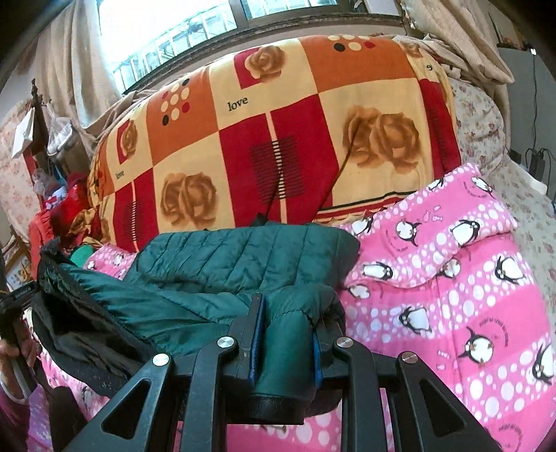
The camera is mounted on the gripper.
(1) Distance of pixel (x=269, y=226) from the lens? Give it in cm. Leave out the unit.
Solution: 38.5
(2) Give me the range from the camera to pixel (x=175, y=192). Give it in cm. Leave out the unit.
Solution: 53.3
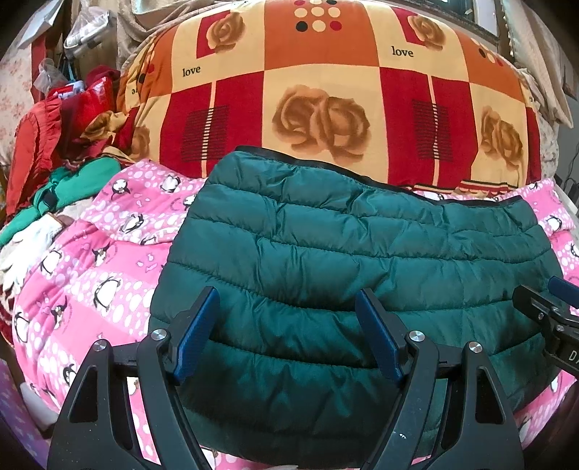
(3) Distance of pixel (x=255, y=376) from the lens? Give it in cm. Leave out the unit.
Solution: 9.9
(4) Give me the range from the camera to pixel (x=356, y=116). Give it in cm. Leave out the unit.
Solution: 39.9
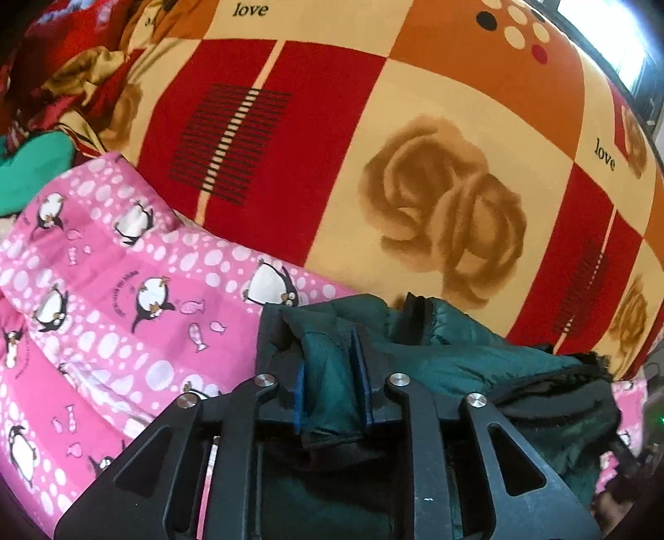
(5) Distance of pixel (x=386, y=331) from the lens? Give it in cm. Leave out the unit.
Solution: 20.5
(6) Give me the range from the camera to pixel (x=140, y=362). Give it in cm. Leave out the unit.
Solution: 14.2
